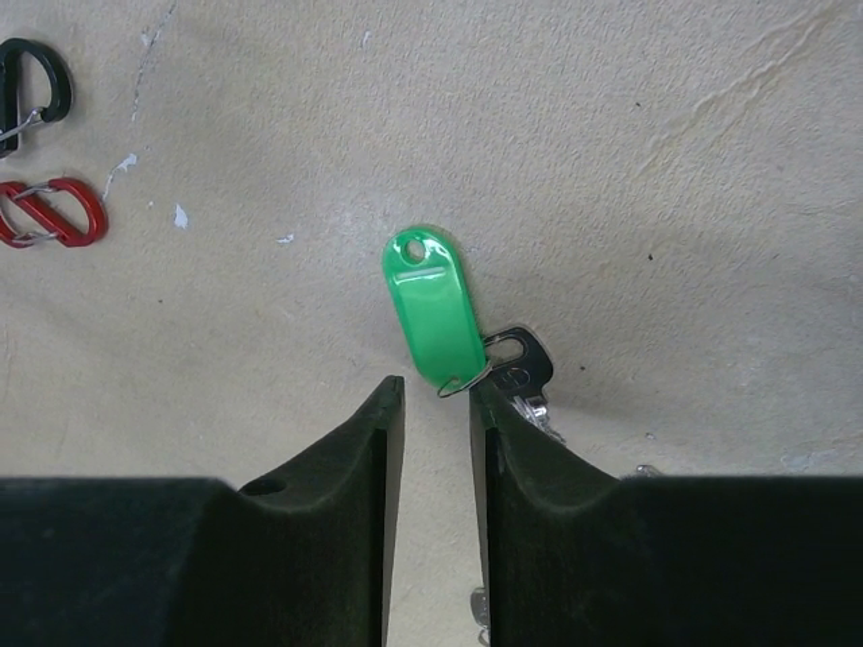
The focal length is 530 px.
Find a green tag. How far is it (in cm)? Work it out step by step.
Location: (426, 283)
Endpoints: (409, 230), (459, 385)
Span in pixels = sqrt((459 - 409)**2 + (385 - 230)**2) = 163 px
Physical span ~ 4.7 cm
Distance from the camera = focal length * physical span / span in pixels = 530 * 4.7 / 163 = 15.3 cm
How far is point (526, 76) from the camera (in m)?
0.115
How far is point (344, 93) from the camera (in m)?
0.129
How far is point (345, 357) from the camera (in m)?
0.167
